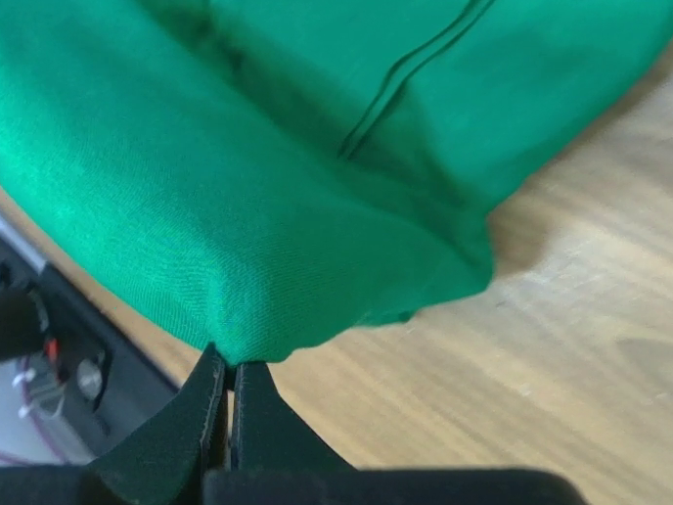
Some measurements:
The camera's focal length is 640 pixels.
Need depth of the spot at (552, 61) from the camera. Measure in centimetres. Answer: 24.3 cm.
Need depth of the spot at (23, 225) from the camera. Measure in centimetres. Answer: 53.2 cm.
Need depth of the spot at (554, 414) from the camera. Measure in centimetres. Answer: 27.8 cm.
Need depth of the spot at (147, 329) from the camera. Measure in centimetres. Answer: 44.8 cm.
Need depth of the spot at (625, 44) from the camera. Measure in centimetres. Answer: 22.9 cm.
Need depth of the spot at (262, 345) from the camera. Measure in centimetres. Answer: 13.2 cm.
